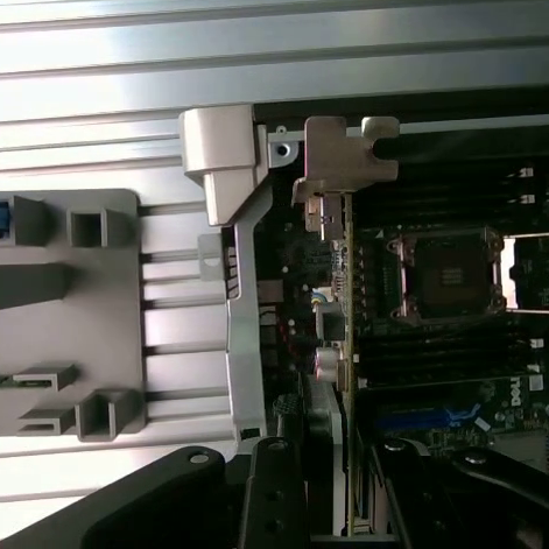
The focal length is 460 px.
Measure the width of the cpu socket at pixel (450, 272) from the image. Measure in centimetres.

8.2 cm

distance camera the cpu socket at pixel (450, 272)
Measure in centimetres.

Approximately 37.3 cm.

